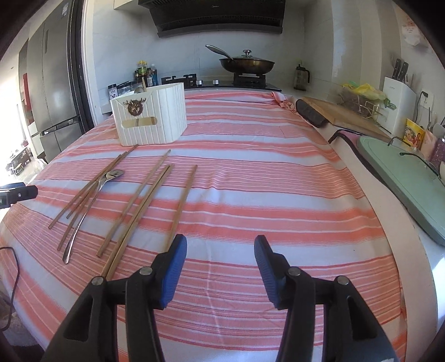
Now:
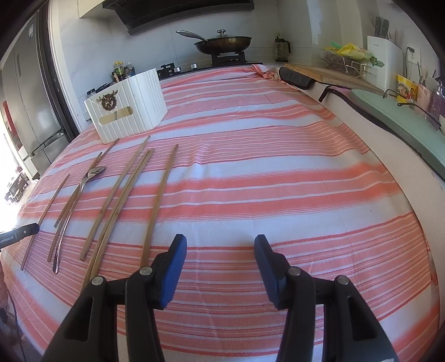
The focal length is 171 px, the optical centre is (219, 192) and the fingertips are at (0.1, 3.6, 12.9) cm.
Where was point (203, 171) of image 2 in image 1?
[219, 197]
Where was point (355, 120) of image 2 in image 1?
[356, 167]
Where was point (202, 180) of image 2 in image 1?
[217, 204]
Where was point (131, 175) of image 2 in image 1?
[151, 187]
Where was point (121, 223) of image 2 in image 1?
[140, 230]
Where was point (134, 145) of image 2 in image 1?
[154, 156]
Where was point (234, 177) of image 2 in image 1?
[244, 206]
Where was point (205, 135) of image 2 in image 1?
[222, 161]
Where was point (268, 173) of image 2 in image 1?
[274, 207]
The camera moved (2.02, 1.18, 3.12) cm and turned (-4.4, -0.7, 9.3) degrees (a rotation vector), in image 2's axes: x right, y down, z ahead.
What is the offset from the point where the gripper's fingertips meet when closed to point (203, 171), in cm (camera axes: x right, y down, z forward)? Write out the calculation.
In image 1: (219, 197)
Lens distortion: small
Corrected for the turn = (219, 197) rotated by (4.4, 0.7, -9.3) degrees = (221, 184)
Disparity in x = 221 − 203 = 18 px
Pixels from centre = 221 − 219 = 2 px
Depth = (focal length × move right − pixels from centre × move ahead) ÷ disparity = (171 × 2.02 − 2 × 3.12) ÷ 18 = (345.42 − 6.24) ÷ 18 = 339.18 ÷ 18 = 18.8 cm
Right of the camera = (x − centre x) × depth ÷ focal length = (203 − 219) × 18.8 ÷ 171 = -1.8 cm
Down from the camera = (y − centre y) × depth ÷ focal length = (171 − 192) × 18.8 ÷ 171 = -2.3 cm
Offset = (right, down, depth) − fingertips = (-1.8, -2.3, 18.8) − (0.1, 3.6, 12.9) = (-1.9, -5.9, 5.9) cm
Between the fingers? no
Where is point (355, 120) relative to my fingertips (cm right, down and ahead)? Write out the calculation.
In image 1: (356, 167)
Lens distortion: too large to triangulate
Depth ≈ 17.7 cm
Right of the camera ≈ 20.2 cm
Down from the camera ≈ -10.7 cm
Offset = (right, down, depth) − fingertips = (20.2, -10.7, 17.7) − (0.1, 3.6, 12.9) = (20.1, -14.3, 4.8) cm
Between the fingers? no
